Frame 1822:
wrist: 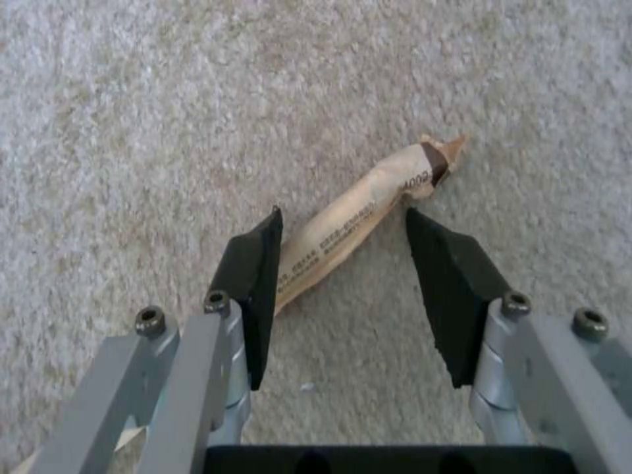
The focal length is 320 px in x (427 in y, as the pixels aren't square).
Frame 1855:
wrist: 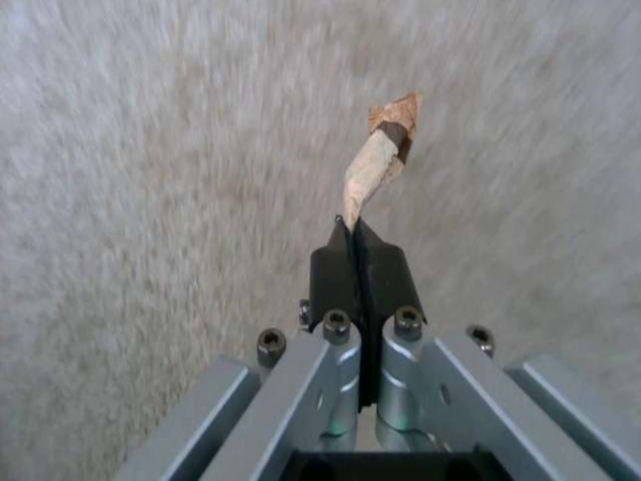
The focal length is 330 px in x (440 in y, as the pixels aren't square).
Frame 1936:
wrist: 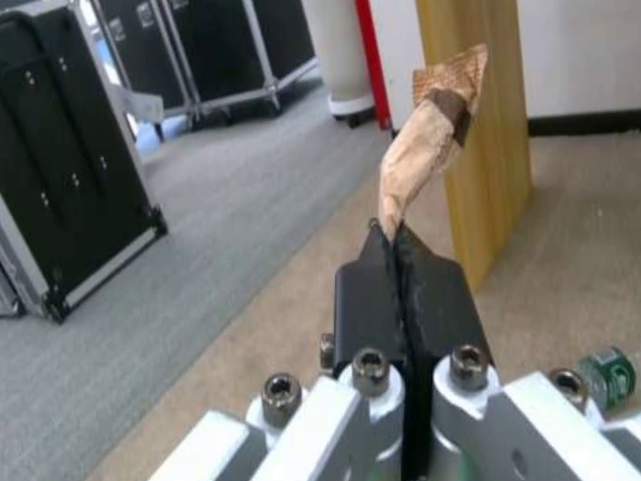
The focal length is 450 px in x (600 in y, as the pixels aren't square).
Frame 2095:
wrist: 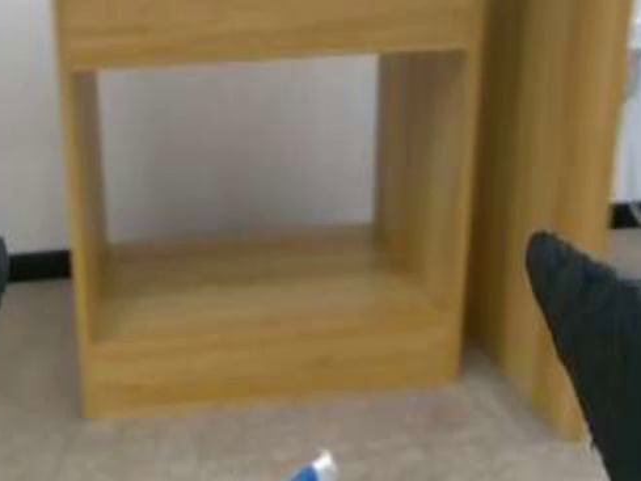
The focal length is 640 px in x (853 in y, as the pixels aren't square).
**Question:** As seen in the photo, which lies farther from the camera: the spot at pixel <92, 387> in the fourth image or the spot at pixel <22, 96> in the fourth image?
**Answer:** the spot at pixel <22, 96> in the fourth image

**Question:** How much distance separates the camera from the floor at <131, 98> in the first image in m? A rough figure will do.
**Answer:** 0.14m

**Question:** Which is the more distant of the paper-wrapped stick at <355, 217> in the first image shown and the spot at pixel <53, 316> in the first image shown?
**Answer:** the spot at pixel <53, 316> in the first image shown

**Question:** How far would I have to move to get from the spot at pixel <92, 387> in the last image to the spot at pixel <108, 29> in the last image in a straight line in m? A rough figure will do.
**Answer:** 0.38m

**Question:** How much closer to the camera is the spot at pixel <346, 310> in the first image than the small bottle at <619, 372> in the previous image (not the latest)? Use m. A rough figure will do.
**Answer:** 0.44m

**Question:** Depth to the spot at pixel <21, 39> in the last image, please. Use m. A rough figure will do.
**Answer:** 1.19m

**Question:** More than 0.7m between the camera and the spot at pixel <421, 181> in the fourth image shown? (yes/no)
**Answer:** yes

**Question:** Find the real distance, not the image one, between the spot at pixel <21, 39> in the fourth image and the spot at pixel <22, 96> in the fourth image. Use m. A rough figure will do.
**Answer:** 0.08m

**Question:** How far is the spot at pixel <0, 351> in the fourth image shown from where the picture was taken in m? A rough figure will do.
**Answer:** 1.04m

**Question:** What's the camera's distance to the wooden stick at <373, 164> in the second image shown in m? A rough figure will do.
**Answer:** 0.13m

